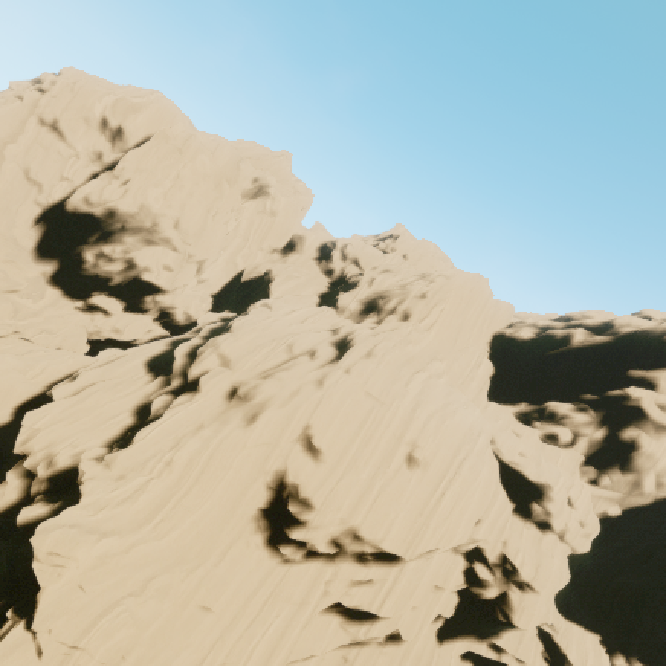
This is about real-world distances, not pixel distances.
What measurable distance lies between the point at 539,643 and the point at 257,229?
43958 millimetres

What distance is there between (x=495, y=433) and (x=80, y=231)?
35.0 meters

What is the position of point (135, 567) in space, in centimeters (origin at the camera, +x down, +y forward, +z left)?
(1082, 2257, 916)

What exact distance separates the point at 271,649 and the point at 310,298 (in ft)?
90.3

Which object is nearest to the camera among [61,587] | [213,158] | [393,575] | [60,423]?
[61,587]

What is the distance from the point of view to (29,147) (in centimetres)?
3473

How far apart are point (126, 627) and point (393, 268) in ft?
114

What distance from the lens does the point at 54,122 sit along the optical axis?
3483 cm

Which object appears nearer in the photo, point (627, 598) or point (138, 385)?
point (138, 385)

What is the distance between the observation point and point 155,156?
36828mm

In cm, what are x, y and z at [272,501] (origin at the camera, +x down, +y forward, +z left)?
(940, 2735, 339)

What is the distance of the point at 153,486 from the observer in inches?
976

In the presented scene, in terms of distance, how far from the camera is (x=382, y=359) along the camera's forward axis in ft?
102

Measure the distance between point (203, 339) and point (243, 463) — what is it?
12.7m

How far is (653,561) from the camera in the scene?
128 ft

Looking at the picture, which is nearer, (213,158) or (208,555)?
(208,555)

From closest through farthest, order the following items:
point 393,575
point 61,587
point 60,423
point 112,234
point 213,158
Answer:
1. point 61,587
2. point 393,575
3. point 60,423
4. point 112,234
5. point 213,158

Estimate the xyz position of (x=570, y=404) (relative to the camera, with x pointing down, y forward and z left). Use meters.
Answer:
(5.16, 36.21, -17.32)

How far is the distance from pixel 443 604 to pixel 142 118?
133ft

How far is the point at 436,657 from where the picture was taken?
3191 cm

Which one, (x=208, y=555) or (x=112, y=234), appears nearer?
(x=208, y=555)

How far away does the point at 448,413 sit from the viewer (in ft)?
99.2

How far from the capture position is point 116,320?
44945mm
